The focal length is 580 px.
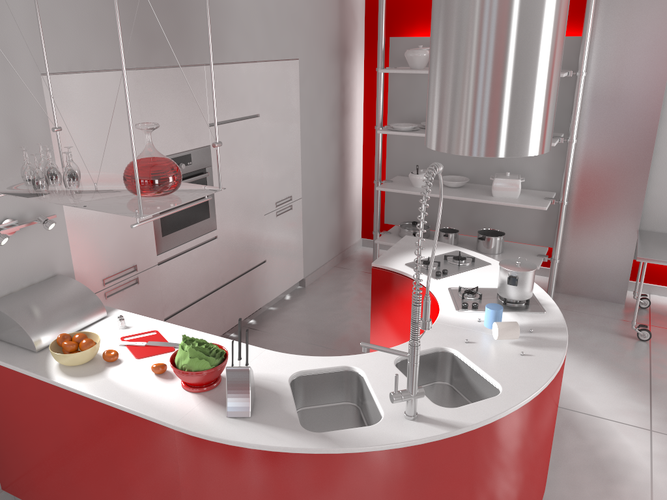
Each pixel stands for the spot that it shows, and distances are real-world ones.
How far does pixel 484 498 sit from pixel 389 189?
10.8 ft

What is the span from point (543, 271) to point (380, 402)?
3921 millimetres

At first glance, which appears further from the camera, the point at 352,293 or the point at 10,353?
the point at 352,293

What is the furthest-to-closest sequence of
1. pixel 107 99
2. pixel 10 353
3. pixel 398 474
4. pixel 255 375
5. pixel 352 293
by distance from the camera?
pixel 352 293 > pixel 107 99 > pixel 10 353 > pixel 255 375 > pixel 398 474

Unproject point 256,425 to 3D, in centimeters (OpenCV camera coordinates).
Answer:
(-28, 63, 208)

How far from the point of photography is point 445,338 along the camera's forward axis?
268cm

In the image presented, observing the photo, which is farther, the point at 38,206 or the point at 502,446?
the point at 38,206

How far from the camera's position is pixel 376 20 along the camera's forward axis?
564cm

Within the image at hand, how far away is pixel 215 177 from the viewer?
13.1 ft

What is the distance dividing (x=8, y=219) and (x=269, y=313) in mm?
2518

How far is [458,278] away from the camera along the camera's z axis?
335 centimetres

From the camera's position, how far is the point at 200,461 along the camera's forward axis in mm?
2081

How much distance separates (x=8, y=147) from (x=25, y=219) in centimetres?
34

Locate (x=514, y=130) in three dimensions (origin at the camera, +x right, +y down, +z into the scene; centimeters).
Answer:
(85, -56, 271)

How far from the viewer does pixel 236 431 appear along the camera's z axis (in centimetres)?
205

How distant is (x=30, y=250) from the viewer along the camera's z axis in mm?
2803

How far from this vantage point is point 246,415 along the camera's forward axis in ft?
6.95

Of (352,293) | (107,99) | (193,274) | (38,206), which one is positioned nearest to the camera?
(38,206)

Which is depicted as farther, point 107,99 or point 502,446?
point 107,99

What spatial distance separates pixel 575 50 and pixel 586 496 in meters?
3.42

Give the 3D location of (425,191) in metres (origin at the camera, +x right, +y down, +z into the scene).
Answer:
(0.30, -0.19, 1.86)

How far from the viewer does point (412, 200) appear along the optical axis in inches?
225

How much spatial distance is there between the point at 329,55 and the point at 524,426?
3859 millimetres
